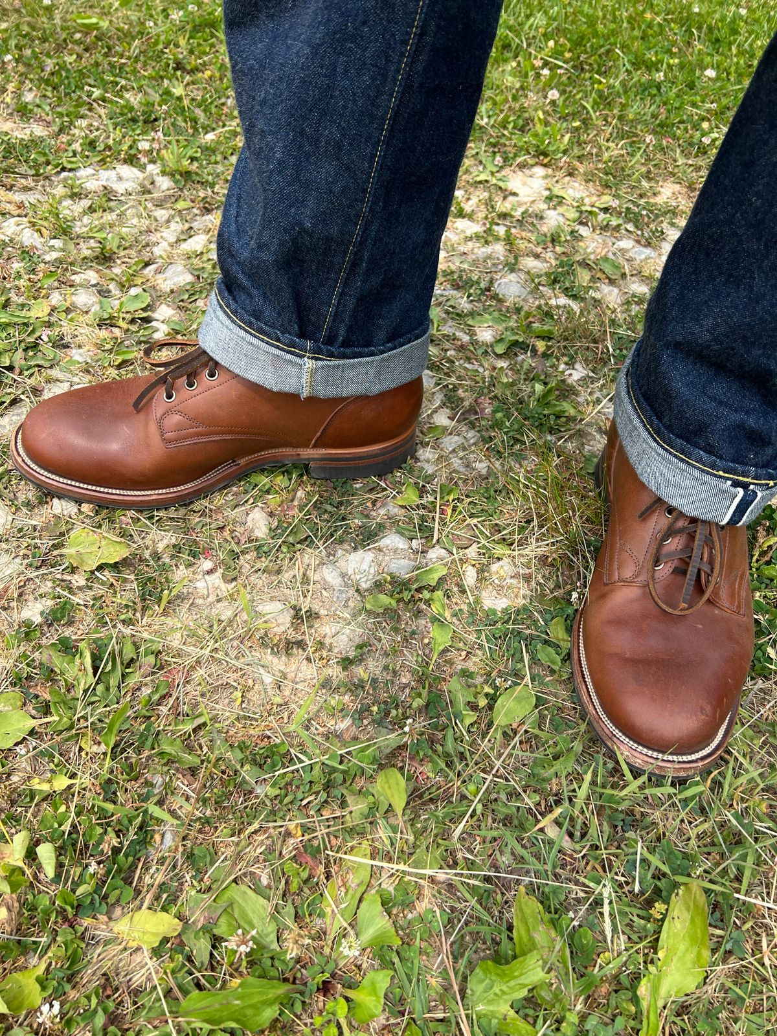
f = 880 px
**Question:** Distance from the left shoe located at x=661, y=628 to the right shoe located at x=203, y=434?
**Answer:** Looks like 13.8 inches.

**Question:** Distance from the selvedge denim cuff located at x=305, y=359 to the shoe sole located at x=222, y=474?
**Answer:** Looks like 5.6 inches.

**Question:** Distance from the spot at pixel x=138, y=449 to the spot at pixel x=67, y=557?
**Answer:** Looks like 3.7 inches.

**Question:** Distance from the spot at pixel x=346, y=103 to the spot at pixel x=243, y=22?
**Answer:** Looks like 3.2 inches.

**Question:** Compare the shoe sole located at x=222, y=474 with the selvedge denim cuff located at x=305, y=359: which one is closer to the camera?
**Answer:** Looks like the selvedge denim cuff.

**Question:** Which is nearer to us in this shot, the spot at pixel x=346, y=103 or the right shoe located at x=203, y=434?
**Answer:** It's the spot at pixel x=346, y=103.

